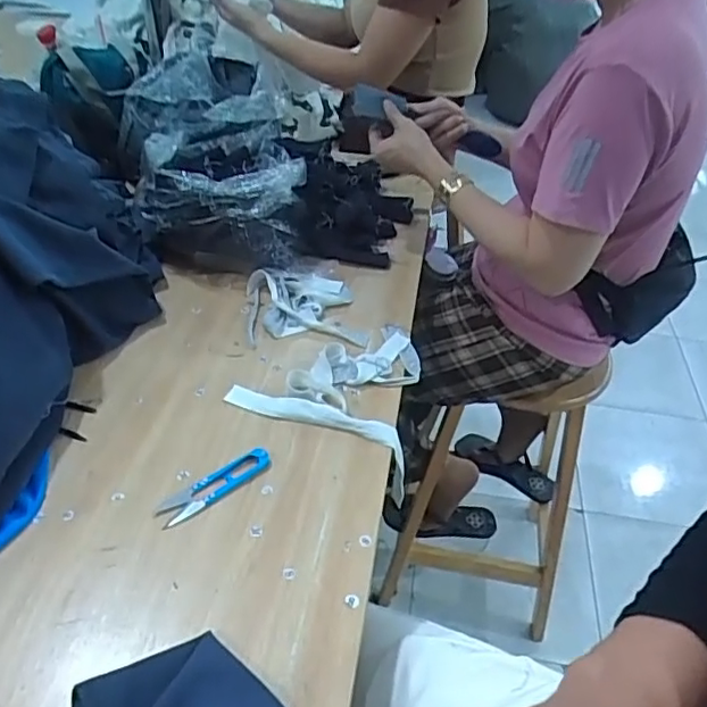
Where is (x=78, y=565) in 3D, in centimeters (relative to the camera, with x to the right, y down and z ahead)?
(-23.9, 18.5, 55.8)

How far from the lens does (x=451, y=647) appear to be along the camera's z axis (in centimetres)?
58.0

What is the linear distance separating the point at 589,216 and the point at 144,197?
55.4 centimetres

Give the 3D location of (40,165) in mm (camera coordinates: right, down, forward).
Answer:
(-345, -207, 706)

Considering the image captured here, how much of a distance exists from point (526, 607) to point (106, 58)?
135.9 cm

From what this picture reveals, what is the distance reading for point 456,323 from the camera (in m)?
0.942

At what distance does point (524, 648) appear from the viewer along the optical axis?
1.351 metres

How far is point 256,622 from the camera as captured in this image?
0.524m

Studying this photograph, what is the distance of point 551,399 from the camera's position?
0.987 meters

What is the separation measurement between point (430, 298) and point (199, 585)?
58.6cm

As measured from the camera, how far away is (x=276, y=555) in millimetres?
571

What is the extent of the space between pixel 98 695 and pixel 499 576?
97.5cm

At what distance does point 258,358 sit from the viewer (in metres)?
0.783

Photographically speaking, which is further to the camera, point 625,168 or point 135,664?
point 625,168

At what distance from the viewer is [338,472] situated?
64.9 centimetres

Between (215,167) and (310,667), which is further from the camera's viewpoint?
(215,167)

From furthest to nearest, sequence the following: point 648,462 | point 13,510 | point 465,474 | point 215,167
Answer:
1. point 648,462
2. point 465,474
3. point 215,167
4. point 13,510

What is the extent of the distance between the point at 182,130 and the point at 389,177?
1.132ft

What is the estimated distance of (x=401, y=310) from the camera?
0.930m

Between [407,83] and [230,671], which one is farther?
[407,83]

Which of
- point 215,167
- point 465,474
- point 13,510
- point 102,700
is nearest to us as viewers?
point 102,700

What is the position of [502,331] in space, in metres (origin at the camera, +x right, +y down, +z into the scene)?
(0.213, -0.032, 0.915)

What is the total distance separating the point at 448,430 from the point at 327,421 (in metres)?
0.485
